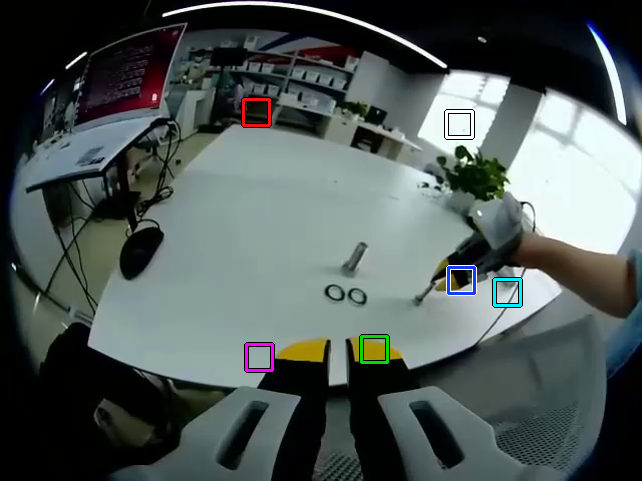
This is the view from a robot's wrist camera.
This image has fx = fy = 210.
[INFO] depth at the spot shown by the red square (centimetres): 426
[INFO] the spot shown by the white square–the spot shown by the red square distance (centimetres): 451
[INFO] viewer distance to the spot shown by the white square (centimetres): 274
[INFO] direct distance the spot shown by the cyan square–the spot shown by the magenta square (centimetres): 77
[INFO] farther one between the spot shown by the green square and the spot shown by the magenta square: spot shown by the magenta square
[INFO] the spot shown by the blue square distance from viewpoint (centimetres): 30
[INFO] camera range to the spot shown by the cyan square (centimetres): 55
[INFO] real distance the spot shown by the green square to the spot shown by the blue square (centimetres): 29
